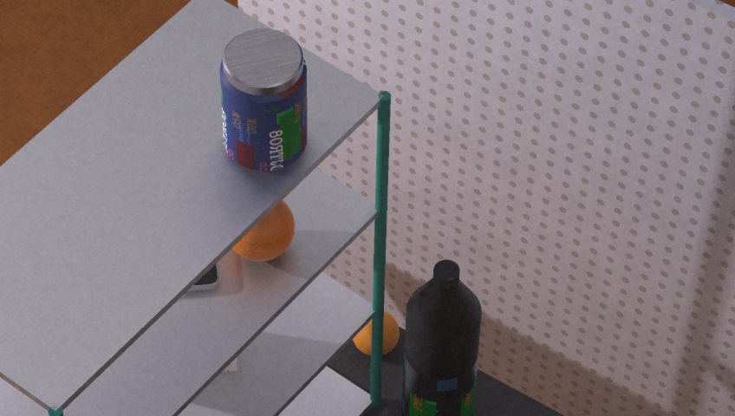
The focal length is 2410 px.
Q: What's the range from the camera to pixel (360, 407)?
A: 2.98 metres
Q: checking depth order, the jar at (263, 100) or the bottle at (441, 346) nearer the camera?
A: The jar
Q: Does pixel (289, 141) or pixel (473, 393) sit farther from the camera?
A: Pixel (473, 393)
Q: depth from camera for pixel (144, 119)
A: 2.52 metres
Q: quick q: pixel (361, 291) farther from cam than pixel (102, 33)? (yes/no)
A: No
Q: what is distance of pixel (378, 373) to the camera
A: 2.94 metres
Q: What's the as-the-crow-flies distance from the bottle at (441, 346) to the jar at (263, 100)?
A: 0.51 metres
